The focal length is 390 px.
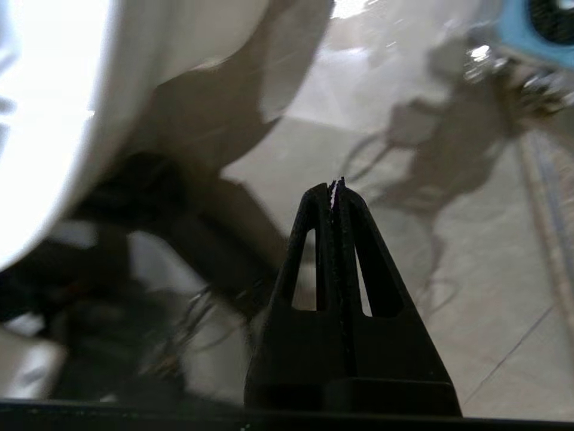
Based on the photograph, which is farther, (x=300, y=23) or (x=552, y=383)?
(x=552, y=383)

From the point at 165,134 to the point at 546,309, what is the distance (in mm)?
675

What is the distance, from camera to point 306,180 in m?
0.622

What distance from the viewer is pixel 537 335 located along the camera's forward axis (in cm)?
62.5

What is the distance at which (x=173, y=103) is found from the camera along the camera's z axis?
61.9 centimetres

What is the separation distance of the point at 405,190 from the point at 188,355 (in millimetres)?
392

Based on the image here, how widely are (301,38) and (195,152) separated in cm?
24.6

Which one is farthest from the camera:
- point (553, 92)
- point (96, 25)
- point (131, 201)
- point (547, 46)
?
point (131, 201)

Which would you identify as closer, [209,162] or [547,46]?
[547,46]

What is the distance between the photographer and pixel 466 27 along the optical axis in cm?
48.6

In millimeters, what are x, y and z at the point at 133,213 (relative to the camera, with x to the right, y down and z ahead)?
(-188, -3, 474)

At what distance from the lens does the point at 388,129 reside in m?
0.562

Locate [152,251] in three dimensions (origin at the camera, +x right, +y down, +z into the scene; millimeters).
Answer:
(-155, 41, 447)

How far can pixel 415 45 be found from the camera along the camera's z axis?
1.664 feet

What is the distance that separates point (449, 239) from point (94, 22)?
0.562 m

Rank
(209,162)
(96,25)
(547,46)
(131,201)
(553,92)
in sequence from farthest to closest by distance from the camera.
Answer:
(209,162) → (131,201) → (553,92) → (547,46) → (96,25)

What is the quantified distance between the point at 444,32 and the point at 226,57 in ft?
0.990

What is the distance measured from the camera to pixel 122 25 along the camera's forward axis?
191 millimetres

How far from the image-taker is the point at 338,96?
55.8 centimetres

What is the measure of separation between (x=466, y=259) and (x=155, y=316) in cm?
47.1

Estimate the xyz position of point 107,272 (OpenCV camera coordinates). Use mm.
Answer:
(-221, 70, 477)

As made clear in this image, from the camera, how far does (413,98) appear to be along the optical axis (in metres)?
0.536

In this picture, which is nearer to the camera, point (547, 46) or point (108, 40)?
point (108, 40)
